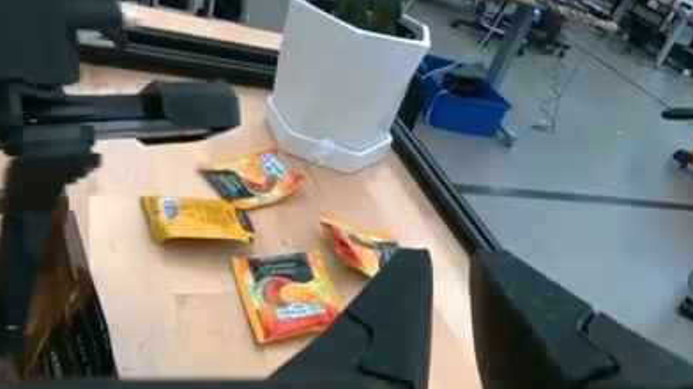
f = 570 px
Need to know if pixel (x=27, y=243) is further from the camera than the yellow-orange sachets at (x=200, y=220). No
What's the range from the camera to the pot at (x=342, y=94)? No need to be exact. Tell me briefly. Roughly 20 in.
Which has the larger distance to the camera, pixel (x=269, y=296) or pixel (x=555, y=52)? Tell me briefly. Probably pixel (x=555, y=52).
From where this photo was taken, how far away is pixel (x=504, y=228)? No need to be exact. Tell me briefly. Somewhere near 89 in.
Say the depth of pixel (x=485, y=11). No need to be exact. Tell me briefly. About 188 in.
